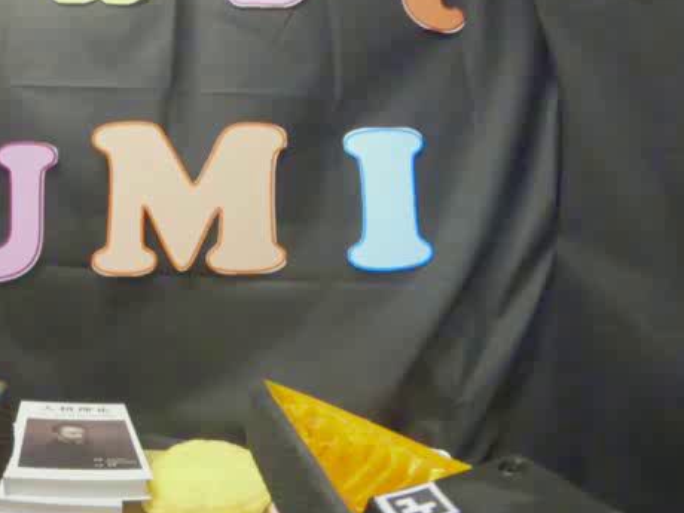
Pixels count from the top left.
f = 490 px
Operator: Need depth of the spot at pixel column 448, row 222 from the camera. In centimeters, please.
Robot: Approx. 99 centimeters
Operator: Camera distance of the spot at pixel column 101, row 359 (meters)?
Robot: Approx. 0.84 meters
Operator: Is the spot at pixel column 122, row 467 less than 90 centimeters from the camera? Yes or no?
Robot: Yes
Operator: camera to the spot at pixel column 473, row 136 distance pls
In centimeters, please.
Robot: Approx. 101 centimeters
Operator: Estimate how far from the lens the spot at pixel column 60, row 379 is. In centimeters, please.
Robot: Approx. 82 centimeters
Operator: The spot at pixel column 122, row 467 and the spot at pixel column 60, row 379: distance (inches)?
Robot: Approx. 19 inches
